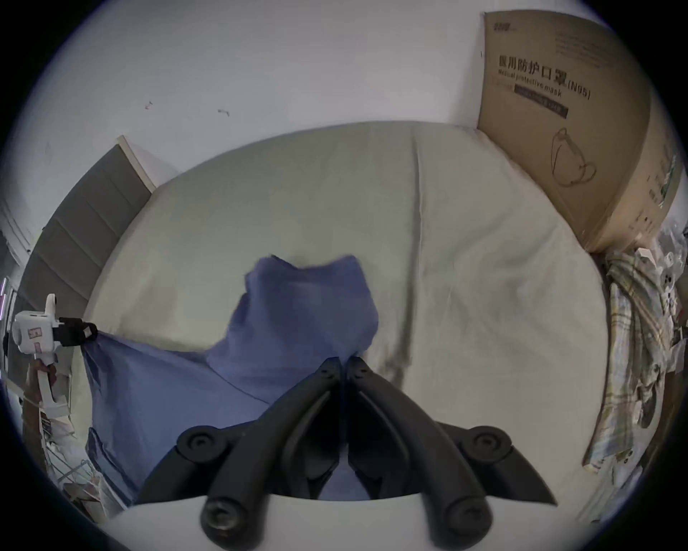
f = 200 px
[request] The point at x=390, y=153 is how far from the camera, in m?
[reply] It's roughly 0.395 m from the lens.
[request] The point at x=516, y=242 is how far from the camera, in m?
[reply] It's roughly 0.231 m from the lens.
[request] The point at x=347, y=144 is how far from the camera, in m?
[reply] It's roughly 0.452 m from the lens.
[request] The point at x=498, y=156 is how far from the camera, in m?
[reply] It's roughly 0.376 m from the lens.
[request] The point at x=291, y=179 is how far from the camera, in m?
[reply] It's roughly 0.382 m from the lens.
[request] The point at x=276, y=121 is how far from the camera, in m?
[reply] It's roughly 0.561 m from the lens.
